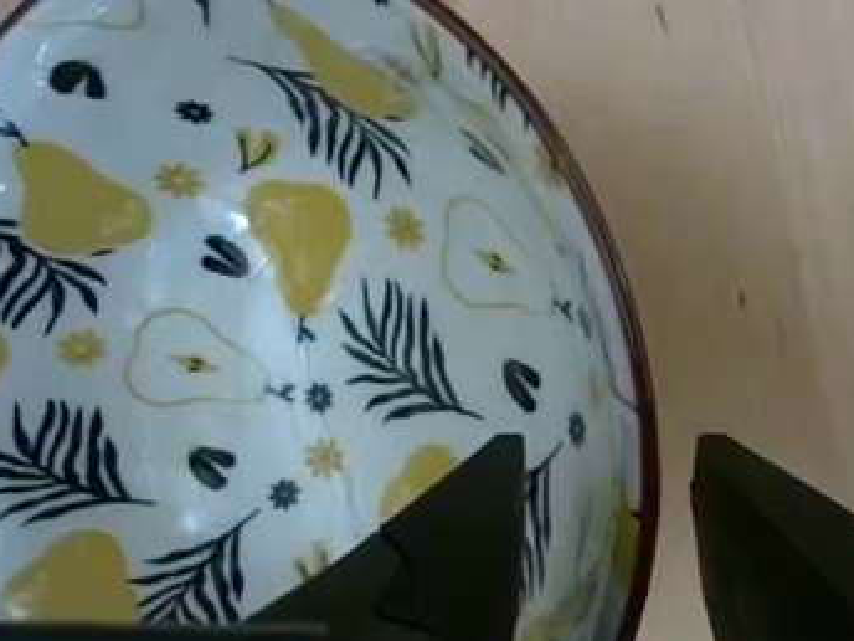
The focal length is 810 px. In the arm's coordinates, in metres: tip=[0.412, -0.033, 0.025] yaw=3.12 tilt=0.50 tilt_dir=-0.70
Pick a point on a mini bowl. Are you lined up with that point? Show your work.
Mini bowl: at (232, 254)
Spot straight below the gripper: (656, 447)
Offset right in the picture: about -0.074 m
Offset up in the picture: about 0.033 m
Picture right, in the arm's axes = (cos(yaw), sin(yaw)) = (cos(3.12), sin(3.12)) = (-1.000, 0.022)
Picture up, in the arm's axes = (-sin(yaw), cos(yaw)) = (-0.022, -1.000)
Move = offset right * picture right + offset up * picture up = -0.074 * (-1.000, 0.022) + 0.033 * (-0.022, -1.000) = (0.073, -0.035) m
Goal = tip + move = (0.412, -0.033) + (0.073, -0.035) = (0.485, -0.068) m
Length of the move = sqrt(0.073^2 + (-0.035)^2) = 0.081 m
Lined up (within 0.02 m)? 0.081 >= 0.02, so no
